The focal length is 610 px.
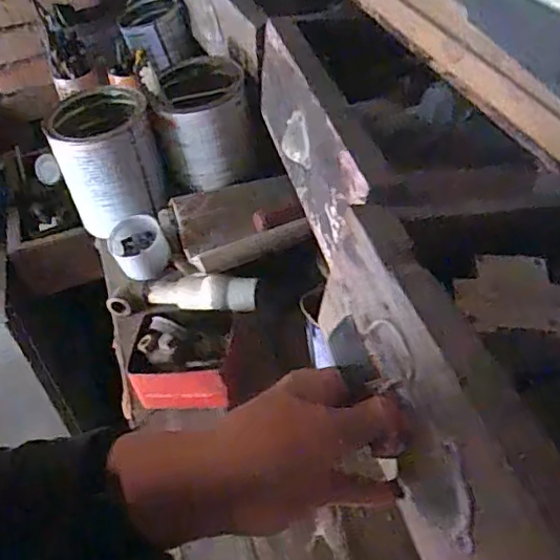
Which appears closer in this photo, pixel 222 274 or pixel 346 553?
pixel 346 553

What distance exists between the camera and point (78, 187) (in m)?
0.73

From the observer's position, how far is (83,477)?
313 millimetres

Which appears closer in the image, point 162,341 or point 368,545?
point 368,545

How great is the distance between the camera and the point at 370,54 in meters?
0.60

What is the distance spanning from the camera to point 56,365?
3.378ft

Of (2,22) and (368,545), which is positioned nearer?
(368,545)

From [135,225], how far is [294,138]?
24.2 centimetres

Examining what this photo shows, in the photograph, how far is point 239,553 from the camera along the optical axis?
496 millimetres

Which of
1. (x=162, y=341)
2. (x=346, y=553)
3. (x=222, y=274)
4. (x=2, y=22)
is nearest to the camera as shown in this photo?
(x=346, y=553)

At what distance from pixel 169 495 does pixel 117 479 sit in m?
0.03

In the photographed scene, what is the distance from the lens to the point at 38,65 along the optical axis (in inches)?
38.76

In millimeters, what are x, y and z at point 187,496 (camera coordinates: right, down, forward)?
(-49, 111, 312)

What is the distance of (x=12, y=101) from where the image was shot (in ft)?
3.32

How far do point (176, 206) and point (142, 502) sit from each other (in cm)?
45.4

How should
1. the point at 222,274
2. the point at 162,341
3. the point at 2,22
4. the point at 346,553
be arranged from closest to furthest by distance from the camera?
the point at 346,553 → the point at 162,341 → the point at 222,274 → the point at 2,22

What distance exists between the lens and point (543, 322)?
0.39 m

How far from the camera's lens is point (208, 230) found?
0.73 metres

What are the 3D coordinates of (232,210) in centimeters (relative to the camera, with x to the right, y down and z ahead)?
(-6.0, -8.5, 72.7)

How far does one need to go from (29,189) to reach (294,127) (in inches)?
23.19

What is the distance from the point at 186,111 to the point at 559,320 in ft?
1.61

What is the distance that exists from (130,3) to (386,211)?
0.73 meters

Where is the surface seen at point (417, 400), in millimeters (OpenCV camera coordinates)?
(75, 66, 347)
